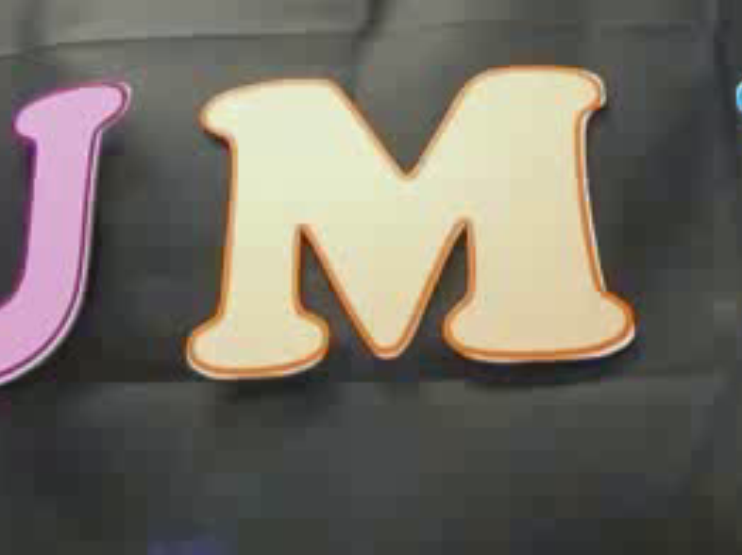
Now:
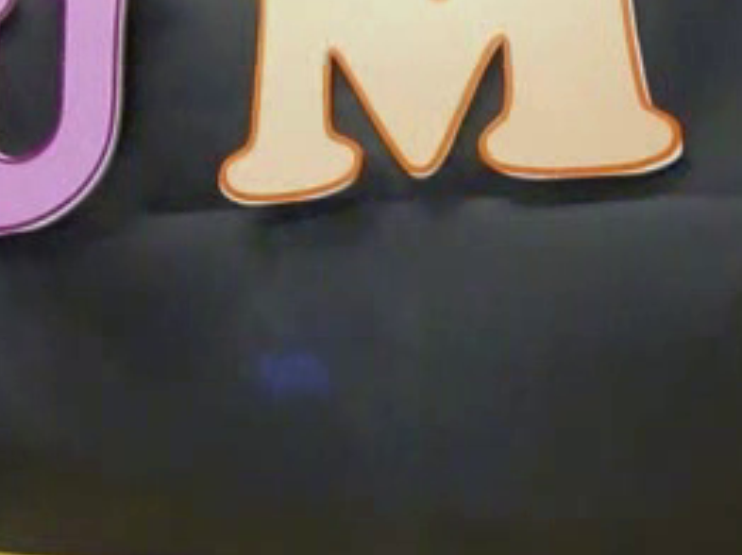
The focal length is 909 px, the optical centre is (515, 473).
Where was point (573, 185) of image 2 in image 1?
[532, 368]
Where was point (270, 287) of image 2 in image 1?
[230, 460]
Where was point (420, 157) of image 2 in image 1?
[386, 338]
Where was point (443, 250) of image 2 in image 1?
[405, 430]
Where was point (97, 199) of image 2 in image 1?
[57, 361]
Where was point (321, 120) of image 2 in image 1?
[290, 296]
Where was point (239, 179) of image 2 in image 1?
[206, 352]
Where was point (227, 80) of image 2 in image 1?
[196, 249]
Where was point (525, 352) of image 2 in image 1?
[483, 528]
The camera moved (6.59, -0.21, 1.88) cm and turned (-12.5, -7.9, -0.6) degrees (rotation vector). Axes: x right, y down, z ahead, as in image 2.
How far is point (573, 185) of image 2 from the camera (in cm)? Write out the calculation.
Match in image 1: (532, 368)
Lens distortion: too large to triangulate
Estimated depth ≈ 65.1 cm
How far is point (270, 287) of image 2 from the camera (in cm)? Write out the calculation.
Match in image 1: (230, 460)
Lens distortion: too large to triangulate
Estimated depth ≈ 70.0 cm
